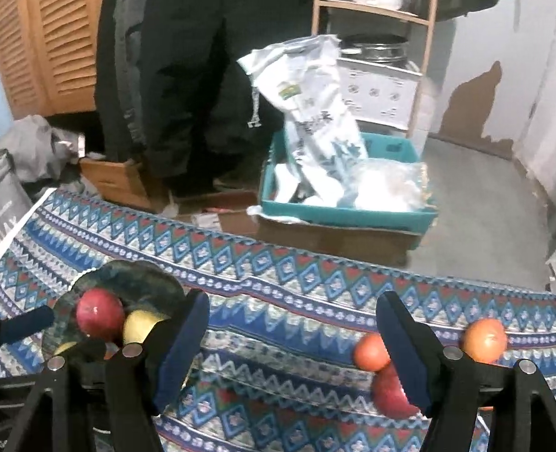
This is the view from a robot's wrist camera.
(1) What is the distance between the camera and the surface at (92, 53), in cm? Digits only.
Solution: 54.7
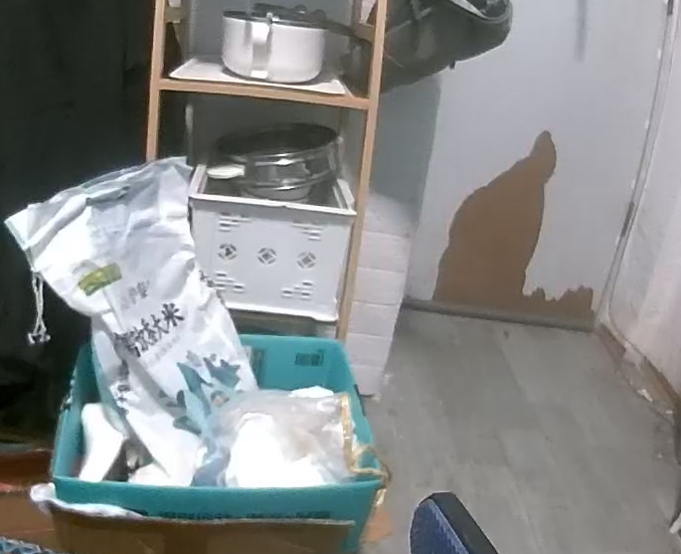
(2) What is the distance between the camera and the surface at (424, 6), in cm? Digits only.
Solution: 79.4
